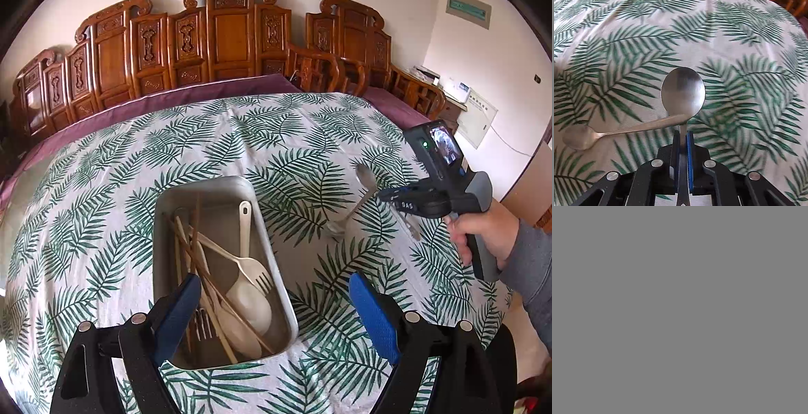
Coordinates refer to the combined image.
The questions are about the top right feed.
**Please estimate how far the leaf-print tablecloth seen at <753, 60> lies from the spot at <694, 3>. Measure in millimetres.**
approximately 179mm

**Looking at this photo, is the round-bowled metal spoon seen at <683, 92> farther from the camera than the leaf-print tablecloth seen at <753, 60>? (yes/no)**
no

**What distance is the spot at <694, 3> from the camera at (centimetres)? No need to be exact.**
approximately 25cm

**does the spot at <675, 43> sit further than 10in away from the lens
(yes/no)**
no

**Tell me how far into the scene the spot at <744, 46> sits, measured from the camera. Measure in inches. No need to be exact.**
approximately 8in

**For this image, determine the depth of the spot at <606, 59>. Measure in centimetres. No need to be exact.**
approximately 17cm

